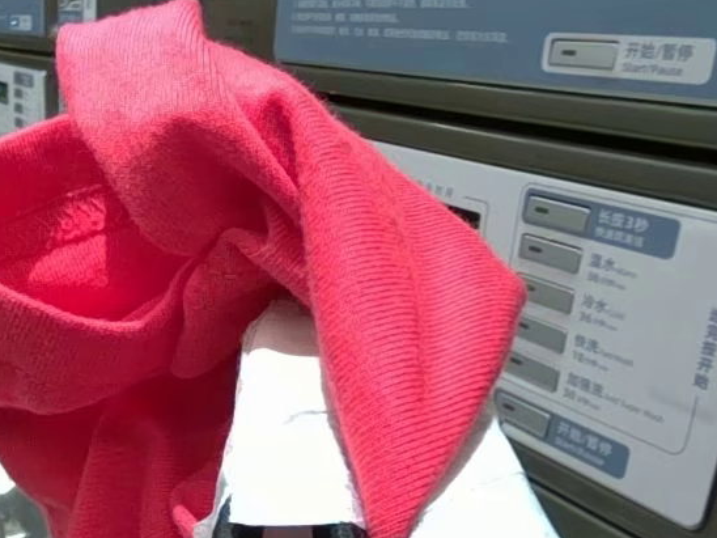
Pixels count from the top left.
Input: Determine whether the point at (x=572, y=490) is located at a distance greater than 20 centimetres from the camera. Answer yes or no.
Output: Yes
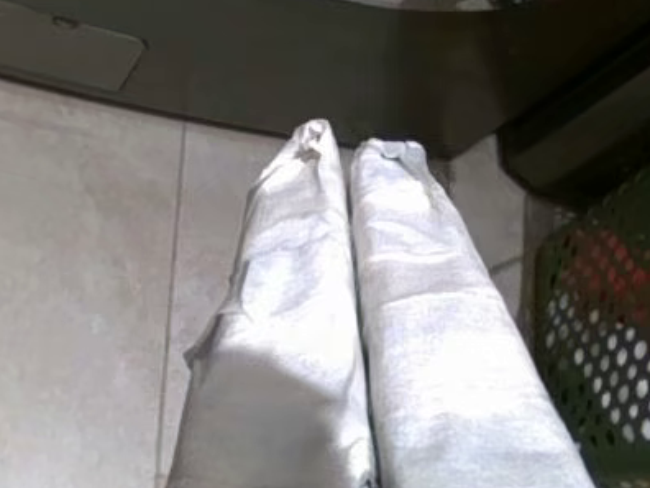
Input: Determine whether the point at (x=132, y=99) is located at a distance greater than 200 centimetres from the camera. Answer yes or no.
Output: No
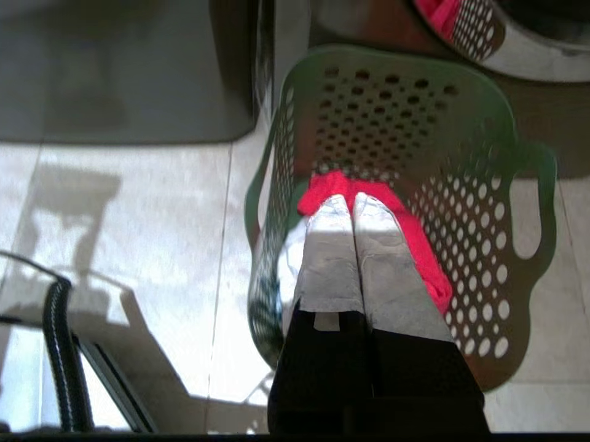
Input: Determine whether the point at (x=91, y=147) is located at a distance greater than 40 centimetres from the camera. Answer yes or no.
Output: Yes
